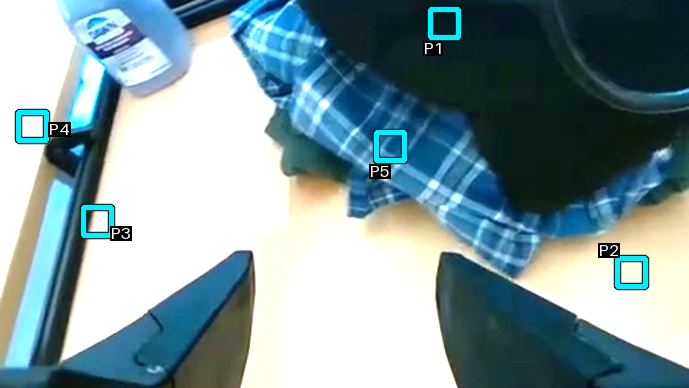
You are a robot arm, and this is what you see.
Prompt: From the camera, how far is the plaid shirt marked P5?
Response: 34.7 cm

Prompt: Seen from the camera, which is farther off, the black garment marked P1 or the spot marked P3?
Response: The spot marked P3

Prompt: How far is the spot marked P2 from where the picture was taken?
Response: 32.8 cm

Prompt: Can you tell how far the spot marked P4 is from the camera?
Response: 59.5 cm

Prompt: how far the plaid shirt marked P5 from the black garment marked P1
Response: 9.6 cm

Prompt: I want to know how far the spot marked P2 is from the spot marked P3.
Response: 48.2 cm

